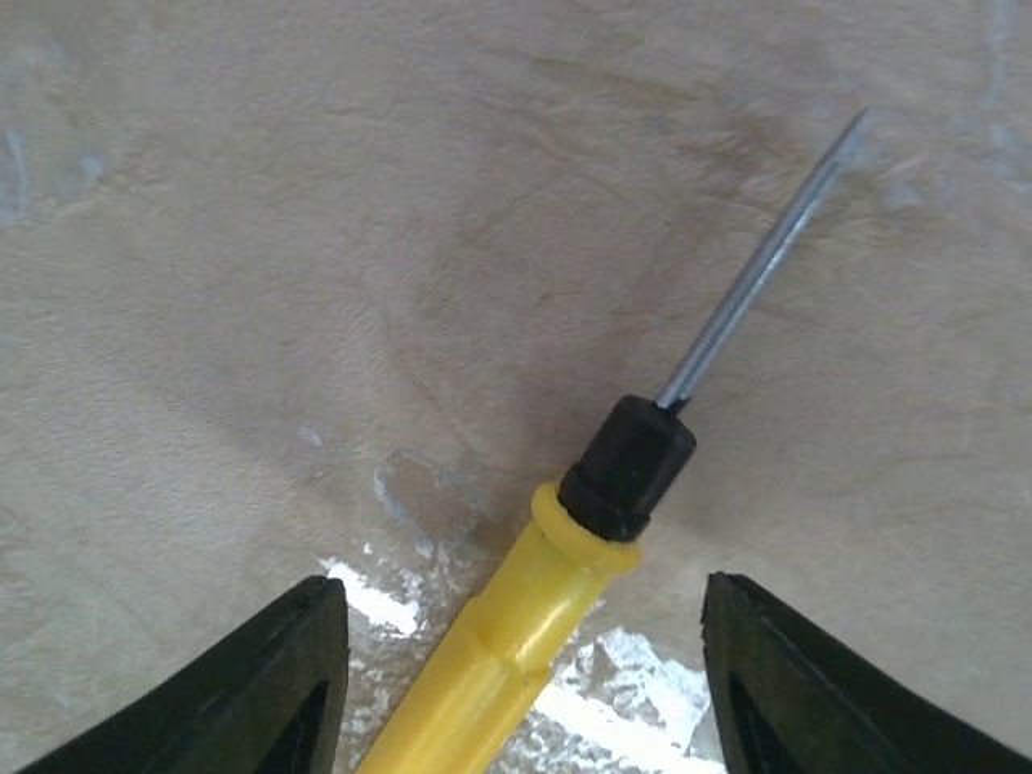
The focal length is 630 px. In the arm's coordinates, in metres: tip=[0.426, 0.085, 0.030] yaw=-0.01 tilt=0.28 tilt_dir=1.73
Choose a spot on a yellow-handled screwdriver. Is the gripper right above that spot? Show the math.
Yellow-handled screwdriver: at (516, 629)
Spot straight below the gripper: (527, 609)
Error right in the image ≈ -0.002 m
Error up in the image ≈ -0.003 m
Image right, in the arm's axes = (cos(yaw), sin(yaw)) = (cos(-0.01), sin(-0.01)) = (1.000, -0.010)
Image up, in the arm's axes = (-sin(yaw), cos(yaw)) = (0.010, 1.000)
Move = error right × image right + error up × image up = -0.002 × (1.000, -0.010) + (-0.003) × (0.010, 1.000) = (-0.002, -0.003) m
New position = tip + move = (0.426, 0.085) + (-0.002, -0.003) = (0.424, 0.082) m
Length of the move = √((-0.002)² + (-0.003)²) = 0.004 m
Lined up (within 0.02 m)? 0.004 < 0.02, so yes
